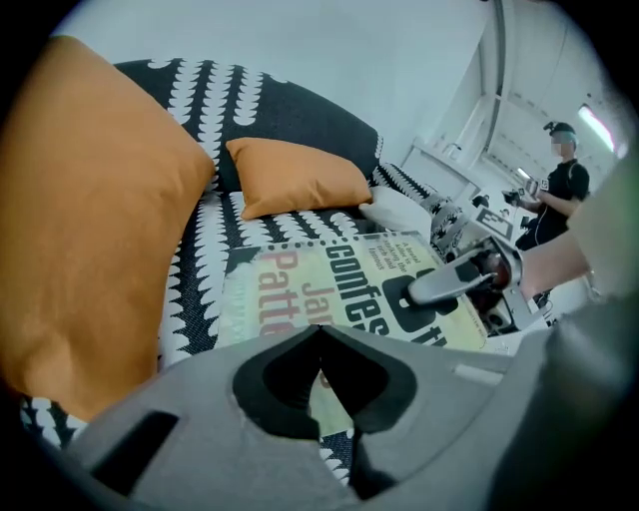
farther from viewpoint the spot at <262, 244> vs the spot at <276, 228> = The spot at <276, 228>.
depth to the spot at <421, 267> = 0.138m.
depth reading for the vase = No vase in view.
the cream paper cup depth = Not in the image.
